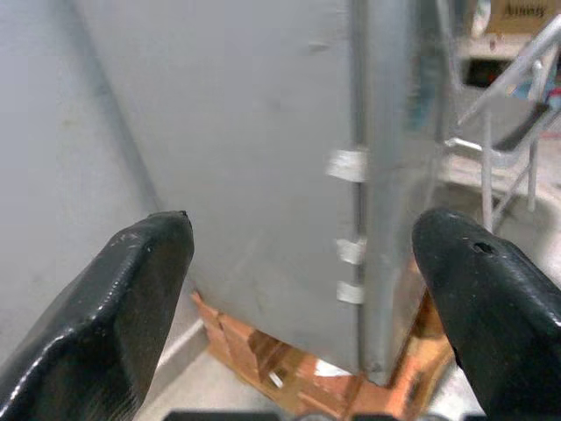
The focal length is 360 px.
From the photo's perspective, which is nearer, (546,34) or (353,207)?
(353,207)

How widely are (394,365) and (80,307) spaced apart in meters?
0.706

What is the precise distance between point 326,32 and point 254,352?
727 mm

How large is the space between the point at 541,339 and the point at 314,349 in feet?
2.187

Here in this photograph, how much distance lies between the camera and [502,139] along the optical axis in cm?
93.9

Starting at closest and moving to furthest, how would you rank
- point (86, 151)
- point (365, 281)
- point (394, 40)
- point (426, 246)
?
1. point (426, 246)
2. point (394, 40)
3. point (365, 281)
4. point (86, 151)

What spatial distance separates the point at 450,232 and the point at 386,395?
2.792 feet

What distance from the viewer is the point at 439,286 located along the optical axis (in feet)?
0.294

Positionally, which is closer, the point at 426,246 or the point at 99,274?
the point at 99,274

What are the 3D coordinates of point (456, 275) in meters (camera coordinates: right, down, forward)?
(0.040, 0.015, 0.081)

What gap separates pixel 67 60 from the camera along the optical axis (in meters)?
0.564

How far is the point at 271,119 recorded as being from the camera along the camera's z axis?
15.52 inches

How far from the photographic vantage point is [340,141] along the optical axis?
357 millimetres

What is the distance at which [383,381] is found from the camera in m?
0.641

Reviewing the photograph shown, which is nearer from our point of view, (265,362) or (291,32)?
(291,32)

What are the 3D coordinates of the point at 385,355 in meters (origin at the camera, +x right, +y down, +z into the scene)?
(0.174, 0.248, 0.601)

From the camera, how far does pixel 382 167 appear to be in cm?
35.9

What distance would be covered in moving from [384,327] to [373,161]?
1.006ft

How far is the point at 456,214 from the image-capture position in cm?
9.5

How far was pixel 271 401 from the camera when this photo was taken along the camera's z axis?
36.11 inches

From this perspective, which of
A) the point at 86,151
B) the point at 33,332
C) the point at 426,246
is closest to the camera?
the point at 33,332

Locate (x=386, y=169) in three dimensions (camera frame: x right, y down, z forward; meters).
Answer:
(0.105, -0.041, 0.361)

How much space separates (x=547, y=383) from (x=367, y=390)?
0.864 metres
